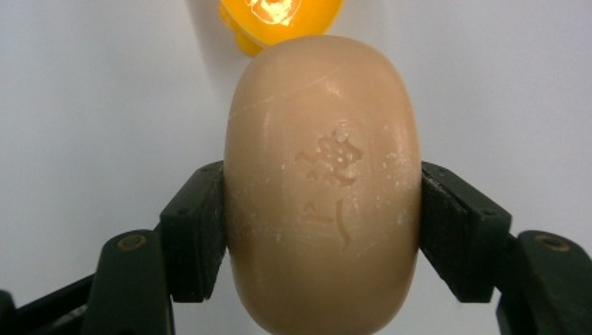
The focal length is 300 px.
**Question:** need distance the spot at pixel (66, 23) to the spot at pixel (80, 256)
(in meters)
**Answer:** 0.138 meters

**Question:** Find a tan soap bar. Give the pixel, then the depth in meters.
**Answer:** (321, 183), 0.069 meters

